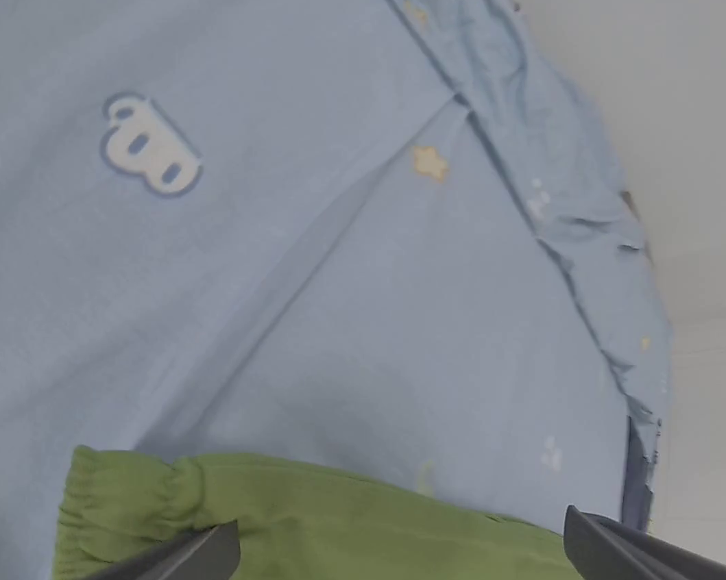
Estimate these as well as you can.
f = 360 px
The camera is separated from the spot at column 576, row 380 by 38.6 centimetres.
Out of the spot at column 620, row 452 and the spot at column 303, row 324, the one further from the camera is the spot at column 620, row 452.
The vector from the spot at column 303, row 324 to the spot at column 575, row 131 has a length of 47.0 centimetres.
